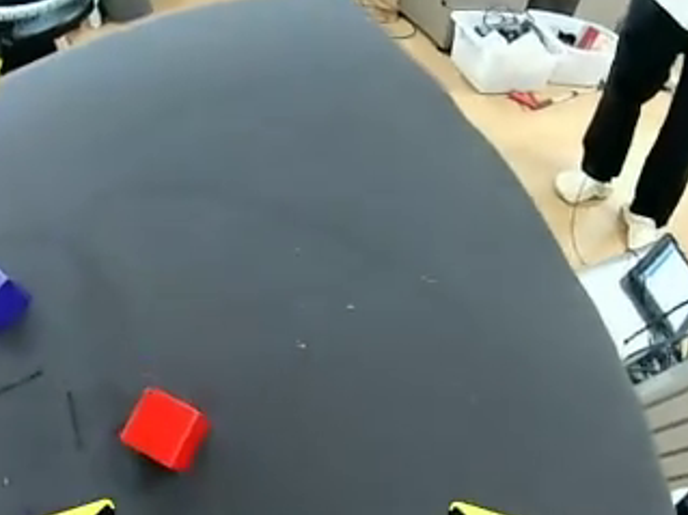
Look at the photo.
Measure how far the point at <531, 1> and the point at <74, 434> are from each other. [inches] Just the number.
86.2

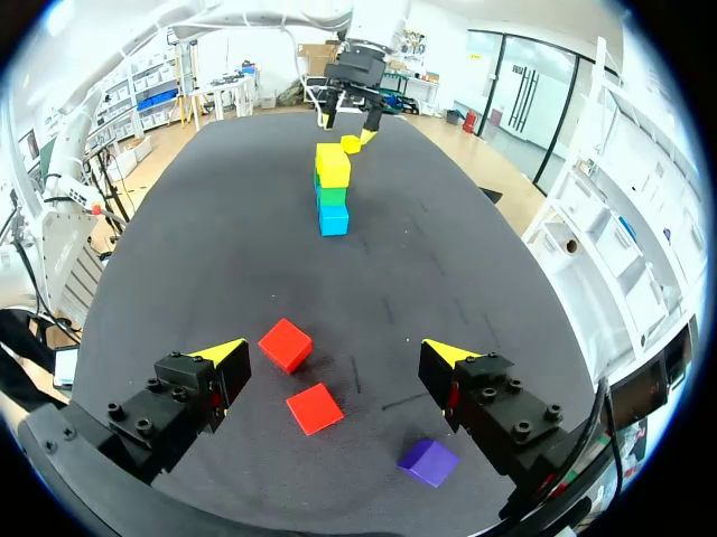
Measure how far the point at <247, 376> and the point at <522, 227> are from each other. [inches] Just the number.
96.4

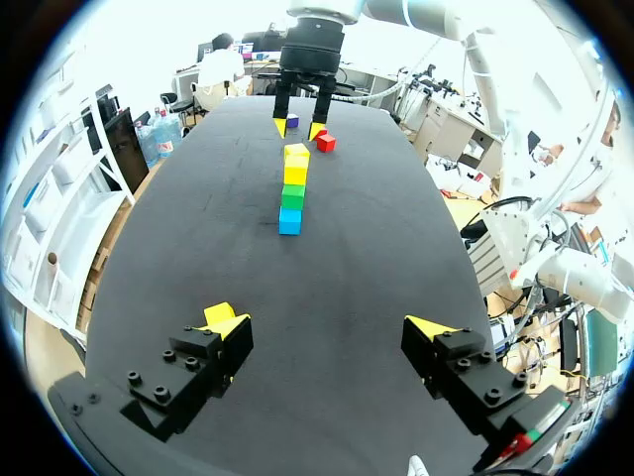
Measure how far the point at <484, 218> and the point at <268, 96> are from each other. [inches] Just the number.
36.2

